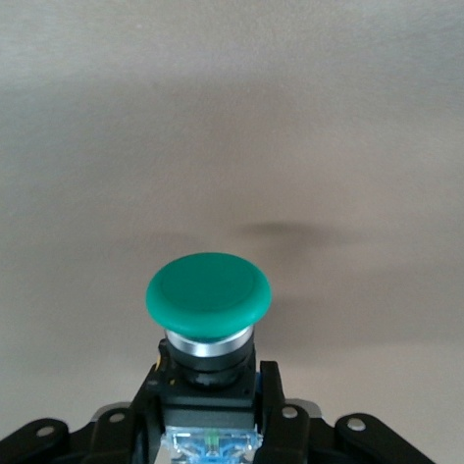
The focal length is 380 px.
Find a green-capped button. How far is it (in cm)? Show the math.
Position in the image: (206, 294)
Opposite edges: (146, 296), (271, 296)
Size in the image = 271 - 146 = 125 px
Real size ≈ 3.9 cm
Depth = focal length × real size / size in the image = 380 × 3.9 / 125 = 11.9 cm
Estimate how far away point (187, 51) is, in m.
0.130
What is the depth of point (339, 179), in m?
0.147
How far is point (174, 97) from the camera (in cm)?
13.8
